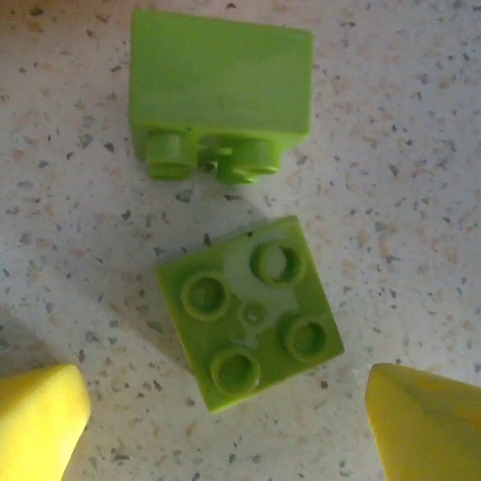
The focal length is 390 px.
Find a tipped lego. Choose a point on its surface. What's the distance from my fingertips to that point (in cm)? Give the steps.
Where the fingertips would meet: pixel (220, 383), depth ≈ 9.3 cm
Tipped lego: pixel (220, 96), depth ≈ 6.5 cm
Forward = object depth - fingertip depth = 6.5 - 9.3 = -2.8 cm
Right of the fingertips ≈ 0.0 cm
Down from the fingertips ≈ -5.8 cm
Total distance = √(forward² + right² + down²) = √((-2.8)² + 0.0² + (-5.8)²) = 6.4 cm
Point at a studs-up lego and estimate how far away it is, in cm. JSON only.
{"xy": [252, 313], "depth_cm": 7.8}
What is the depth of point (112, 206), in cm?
9.3
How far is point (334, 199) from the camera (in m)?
0.102
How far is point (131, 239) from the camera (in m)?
0.094
